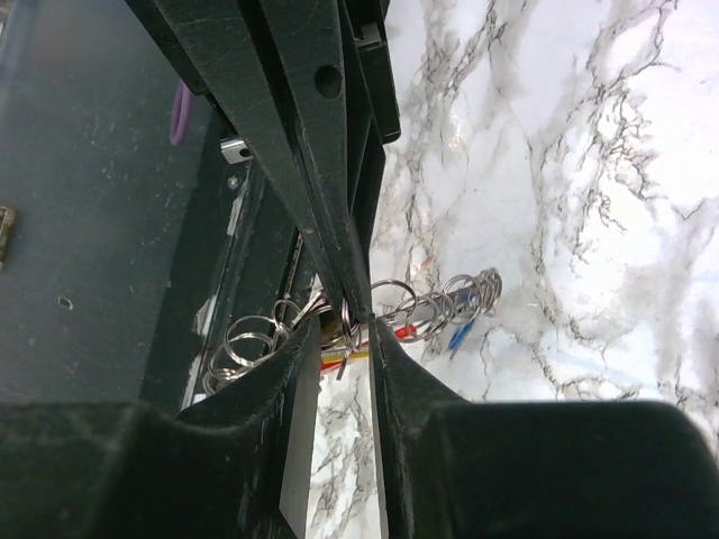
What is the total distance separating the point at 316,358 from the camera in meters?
0.141

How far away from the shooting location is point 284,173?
14.1 centimetres

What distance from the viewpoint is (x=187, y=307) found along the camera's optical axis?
41.8 centimetres

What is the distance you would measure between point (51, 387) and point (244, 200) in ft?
1.000

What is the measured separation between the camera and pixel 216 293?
40.7cm

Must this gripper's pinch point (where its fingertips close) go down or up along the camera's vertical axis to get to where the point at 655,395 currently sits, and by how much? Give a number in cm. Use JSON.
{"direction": "down", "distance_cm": 6.0}

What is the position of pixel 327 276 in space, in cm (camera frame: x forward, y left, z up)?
(15.2, 1.2, -0.2)

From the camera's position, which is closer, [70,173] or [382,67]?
[382,67]

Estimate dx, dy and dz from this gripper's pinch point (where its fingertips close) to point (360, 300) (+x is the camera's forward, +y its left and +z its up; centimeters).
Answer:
(0.6, -0.5, 1.0)

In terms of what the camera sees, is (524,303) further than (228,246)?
No

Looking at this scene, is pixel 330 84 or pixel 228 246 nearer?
pixel 330 84

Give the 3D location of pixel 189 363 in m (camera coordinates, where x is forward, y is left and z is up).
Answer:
(0.409, 0.161, -0.085)

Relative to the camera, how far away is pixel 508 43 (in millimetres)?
339

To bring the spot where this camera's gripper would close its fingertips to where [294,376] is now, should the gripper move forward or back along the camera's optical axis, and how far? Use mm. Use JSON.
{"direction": "back", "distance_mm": 49}

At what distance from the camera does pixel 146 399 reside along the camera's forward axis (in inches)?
16.62

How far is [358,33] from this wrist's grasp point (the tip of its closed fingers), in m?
0.105

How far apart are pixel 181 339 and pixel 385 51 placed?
0.345m

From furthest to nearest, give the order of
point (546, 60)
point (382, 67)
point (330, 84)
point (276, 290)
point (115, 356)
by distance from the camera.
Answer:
point (115, 356) → point (276, 290) → point (546, 60) → point (382, 67) → point (330, 84)

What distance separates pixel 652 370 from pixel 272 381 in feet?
0.923

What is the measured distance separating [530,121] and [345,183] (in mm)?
241

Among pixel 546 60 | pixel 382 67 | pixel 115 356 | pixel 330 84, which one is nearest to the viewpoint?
pixel 330 84

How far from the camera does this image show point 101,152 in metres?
0.487

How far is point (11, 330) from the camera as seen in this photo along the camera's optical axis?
507 mm

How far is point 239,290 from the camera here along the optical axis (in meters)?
0.402

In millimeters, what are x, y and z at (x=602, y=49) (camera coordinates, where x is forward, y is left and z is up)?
(314, -173, 160)

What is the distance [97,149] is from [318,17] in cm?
47.2

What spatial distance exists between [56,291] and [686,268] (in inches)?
23.17
